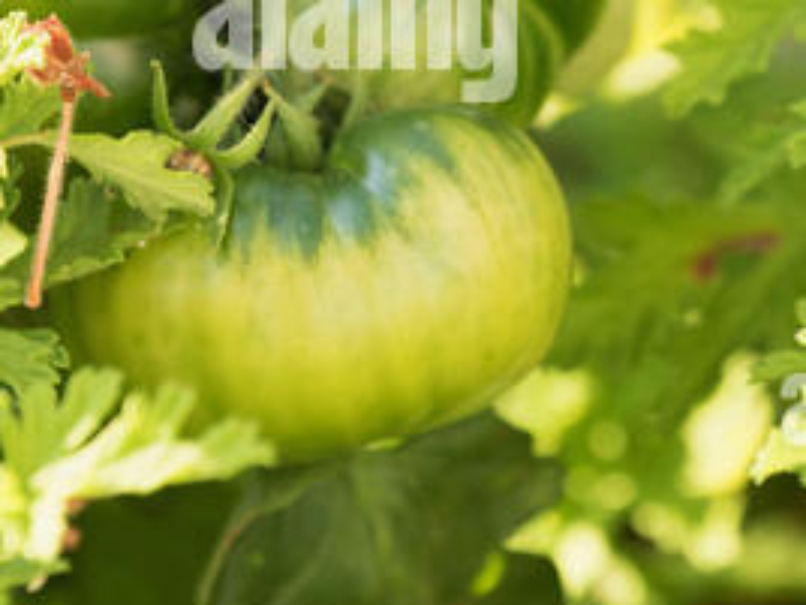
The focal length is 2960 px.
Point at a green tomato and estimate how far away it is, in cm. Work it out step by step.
Location: (350, 290)
Edges: (85, 356), (566, 224)
Apparent size = sqrt((566 - 85)^2 + (356 - 224)^2) = 499 px
Real size: about 8.0 cm
Depth = focal length * real size / apparent size = 2960 * 8.0 / 499 = 47.5 cm
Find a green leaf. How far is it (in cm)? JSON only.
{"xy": [362, 567], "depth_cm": 57.3}
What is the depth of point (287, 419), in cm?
47.5
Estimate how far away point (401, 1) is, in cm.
49.9
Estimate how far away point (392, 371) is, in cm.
47.4
